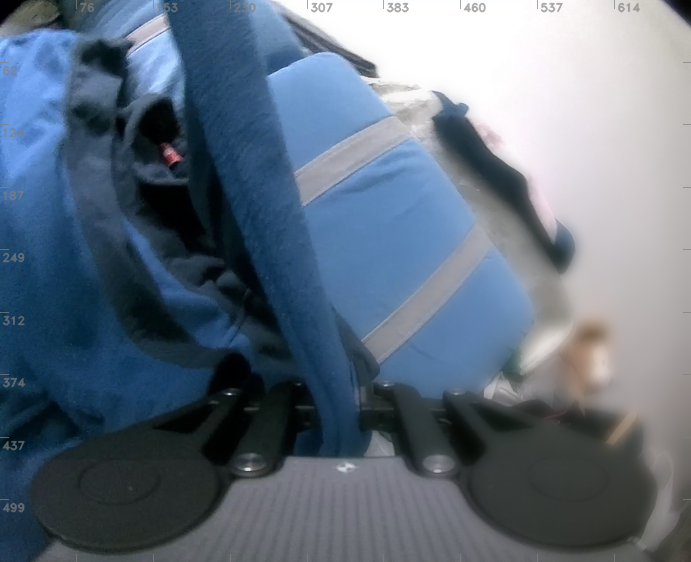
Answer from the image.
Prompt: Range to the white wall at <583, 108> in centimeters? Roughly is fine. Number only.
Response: 59

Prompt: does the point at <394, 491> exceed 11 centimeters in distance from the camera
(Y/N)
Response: N

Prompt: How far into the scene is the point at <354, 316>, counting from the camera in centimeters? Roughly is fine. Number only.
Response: 39

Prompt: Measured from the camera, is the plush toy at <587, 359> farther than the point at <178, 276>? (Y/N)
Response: Y

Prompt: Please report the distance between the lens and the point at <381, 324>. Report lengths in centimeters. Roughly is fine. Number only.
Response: 40

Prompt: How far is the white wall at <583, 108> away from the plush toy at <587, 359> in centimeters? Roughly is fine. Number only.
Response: 68

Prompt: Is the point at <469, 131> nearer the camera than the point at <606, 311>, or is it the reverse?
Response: point at <469, 131>

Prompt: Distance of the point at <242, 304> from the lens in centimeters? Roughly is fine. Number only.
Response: 30

